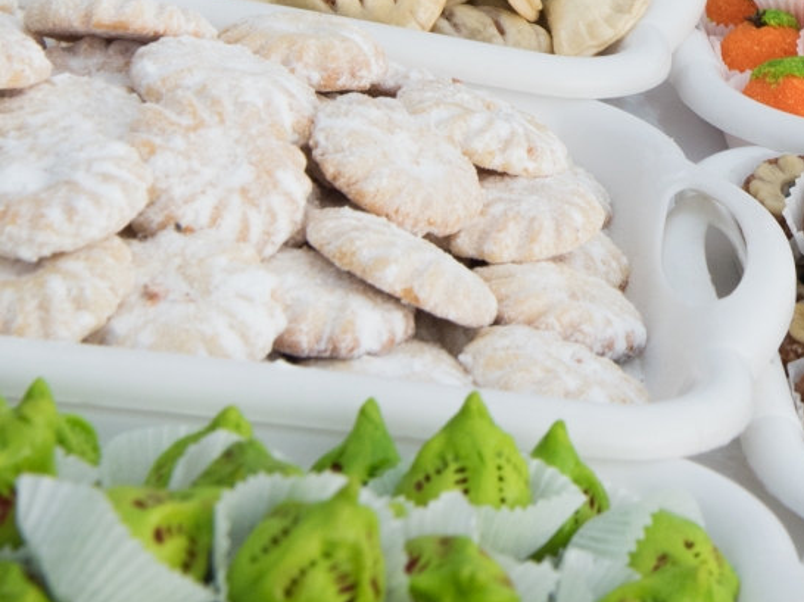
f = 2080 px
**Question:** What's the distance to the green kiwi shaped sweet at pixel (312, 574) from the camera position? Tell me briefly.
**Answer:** About 39.7 centimeters from the camera.

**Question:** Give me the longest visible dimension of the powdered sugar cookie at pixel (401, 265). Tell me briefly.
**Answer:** Estimated 5.6 centimeters.

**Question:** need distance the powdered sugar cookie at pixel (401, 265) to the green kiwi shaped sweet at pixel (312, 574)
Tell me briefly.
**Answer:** 15.9 centimeters

